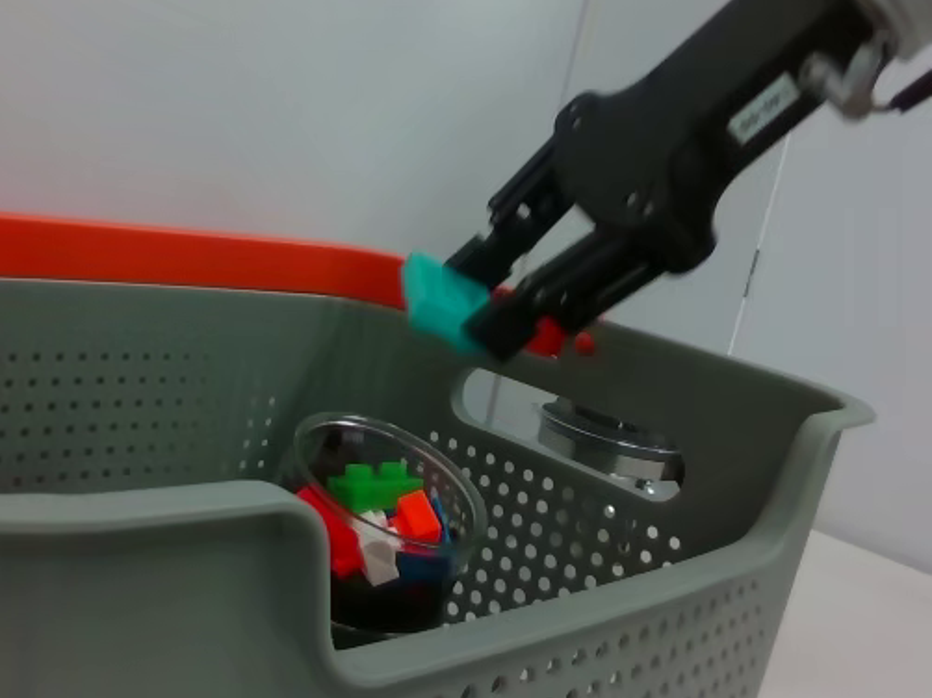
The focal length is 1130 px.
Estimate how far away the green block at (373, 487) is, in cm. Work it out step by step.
Real span ≈ 3.2 cm
Opposite edges: (329, 490), (422, 484)
Apparent span = sqrt((422 - 329)^2 + (490 - 484)^2) = 93 px
Distance = focal length * real span / apparent span = 1130 * 3.2 / 93 = 38.9 cm
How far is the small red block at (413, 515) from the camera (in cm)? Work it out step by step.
Real span ≈ 1.7 cm
Opposite edges: (404, 496), (426, 541)
Apparent span = sqrt((426 - 404)^2 + (541 - 496)^2) = 50 px
Distance = focal length * real span / apparent span = 1130 * 1.7 / 50 = 38.4 cm
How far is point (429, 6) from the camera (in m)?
0.564
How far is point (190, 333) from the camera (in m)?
0.481
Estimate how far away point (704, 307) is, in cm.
91.7
